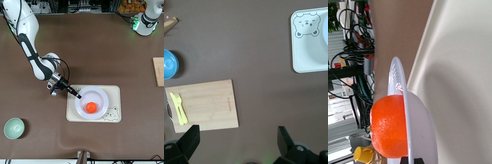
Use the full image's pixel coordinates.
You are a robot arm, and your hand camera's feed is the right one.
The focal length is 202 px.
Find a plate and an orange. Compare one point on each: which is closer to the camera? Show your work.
Plate: pixel (416, 140), depth ~ 16.3 cm
Orange: pixel (388, 126), depth ~ 18.6 cm
Comparison: 16.3 < 18.6
Answer: plate
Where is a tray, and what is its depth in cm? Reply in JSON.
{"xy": [484, 88], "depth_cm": 19.1}
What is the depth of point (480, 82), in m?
0.194
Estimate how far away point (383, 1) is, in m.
0.405
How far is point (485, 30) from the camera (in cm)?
17.1
